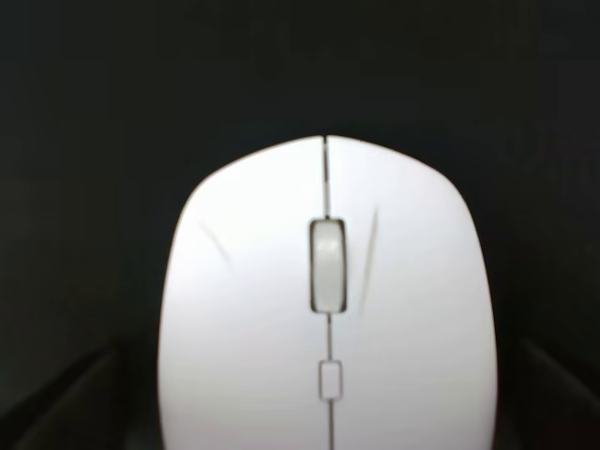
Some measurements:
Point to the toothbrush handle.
I can't see the toothbrush handle here.
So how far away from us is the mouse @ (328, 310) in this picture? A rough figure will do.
~0.10m
